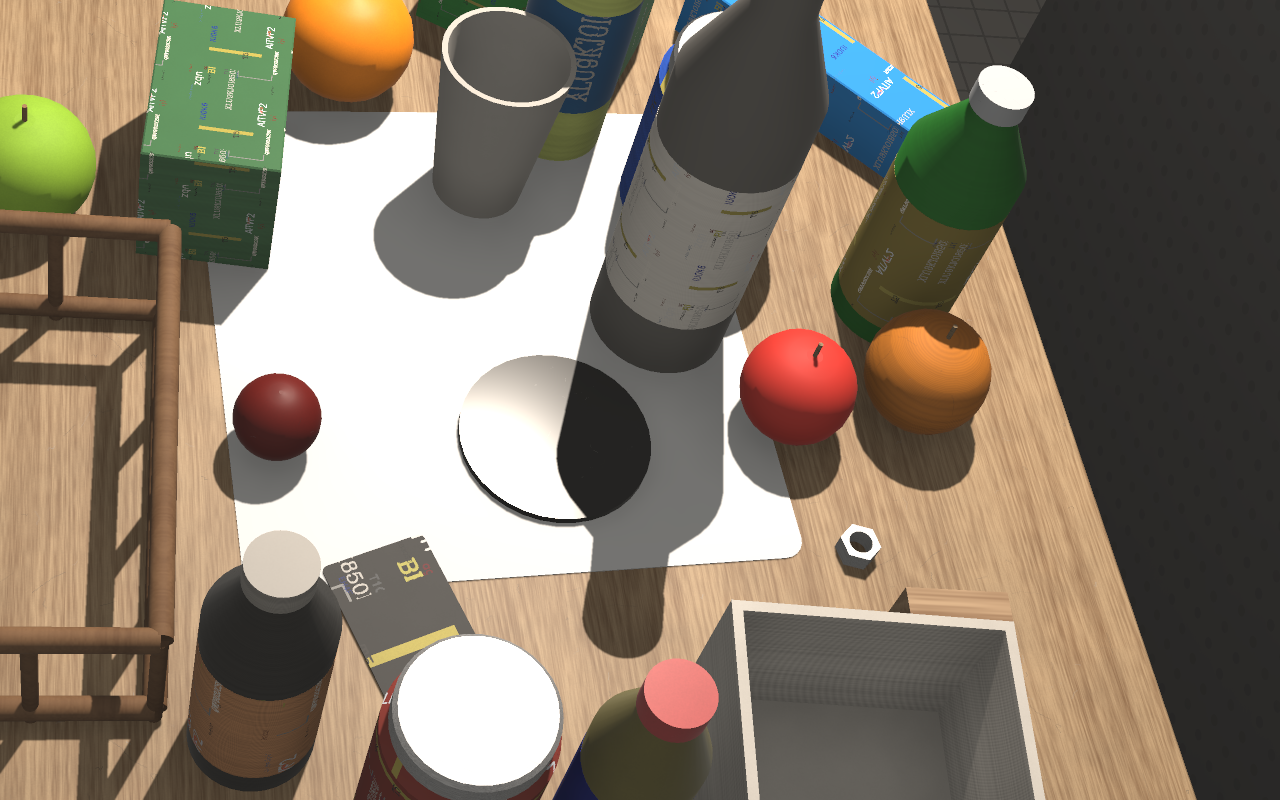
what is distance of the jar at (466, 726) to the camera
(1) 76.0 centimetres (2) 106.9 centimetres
1
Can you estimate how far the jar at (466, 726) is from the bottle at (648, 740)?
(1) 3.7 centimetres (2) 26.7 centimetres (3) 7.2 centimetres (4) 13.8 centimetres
3
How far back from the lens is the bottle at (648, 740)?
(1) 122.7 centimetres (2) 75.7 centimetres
2
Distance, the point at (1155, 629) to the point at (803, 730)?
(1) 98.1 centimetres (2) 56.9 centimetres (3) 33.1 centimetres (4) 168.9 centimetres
2
